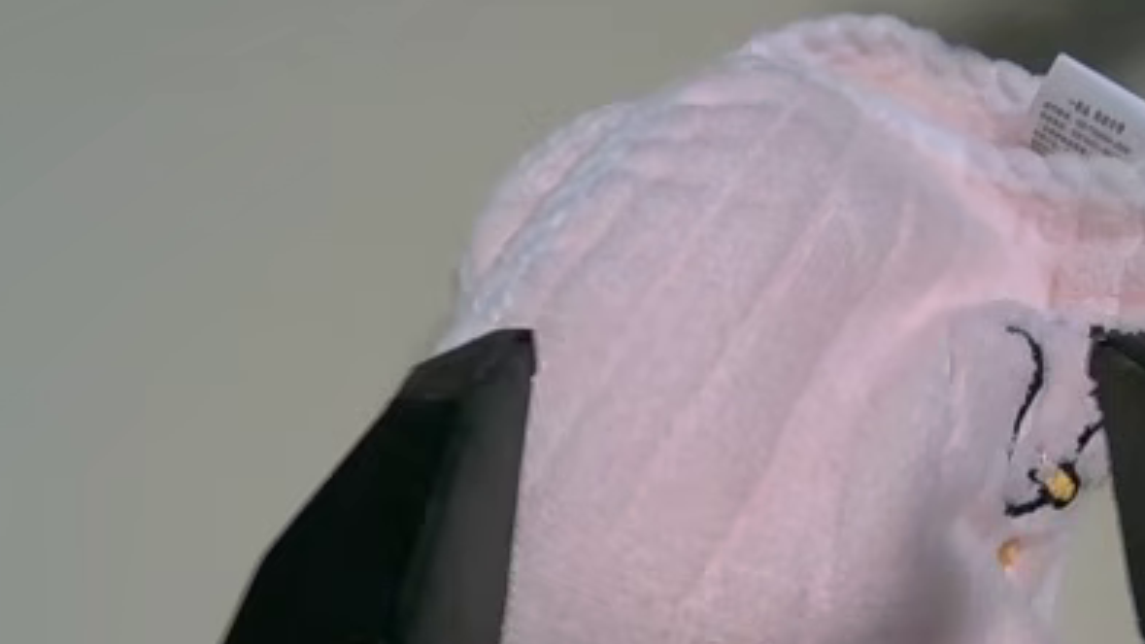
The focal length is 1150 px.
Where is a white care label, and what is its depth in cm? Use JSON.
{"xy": [1091, 115], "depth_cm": 22.3}
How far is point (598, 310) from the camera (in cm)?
17.2
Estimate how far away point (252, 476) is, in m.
0.233
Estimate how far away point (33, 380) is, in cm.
24.7
